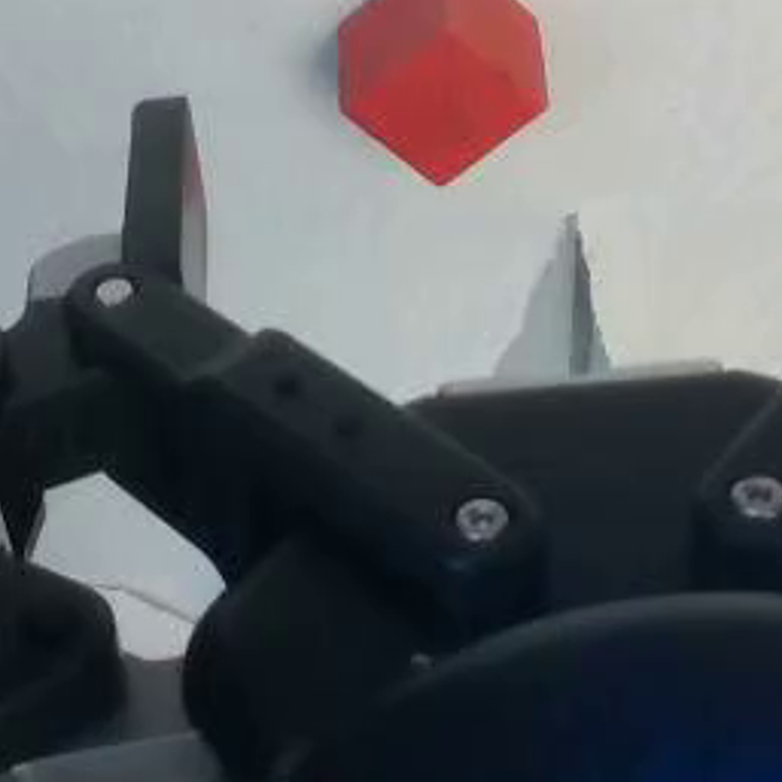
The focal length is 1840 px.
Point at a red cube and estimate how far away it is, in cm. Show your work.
Location: (442, 59)
Edge pixels: (368, 130), (517, 0)
Size in the image = √((517 - 368)² + (130 - 0)²) = 198 px
Actual size ≈ 6.9 cm
Depth = focal length × actual size / size in the image = 1840 × 6.9 / 198 = 64.1 cm
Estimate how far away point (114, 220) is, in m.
0.706
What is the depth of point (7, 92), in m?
0.664
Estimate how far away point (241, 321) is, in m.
0.742
